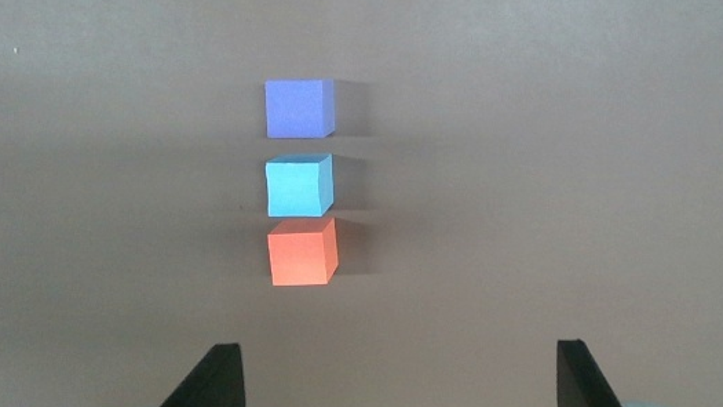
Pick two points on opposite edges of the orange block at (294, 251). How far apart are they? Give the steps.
Physical size: about 7.4 cm
Edges: (270, 252), (336, 250)
Size in the image = sqrt((336 - 270)^2 + (252 - 250)^2) = 66 px
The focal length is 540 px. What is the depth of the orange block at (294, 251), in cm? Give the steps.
Depth = focal length * physical size / size in the image = 540 * 7.4 / 66 = 60.5 cm
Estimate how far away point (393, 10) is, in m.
0.595
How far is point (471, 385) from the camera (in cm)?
67.5
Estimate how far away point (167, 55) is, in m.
0.615
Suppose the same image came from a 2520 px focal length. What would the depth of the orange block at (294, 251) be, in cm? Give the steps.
Depth = focal length * physical size / size in the image = 2520 * 7.4 / 66 = 282.5 cm
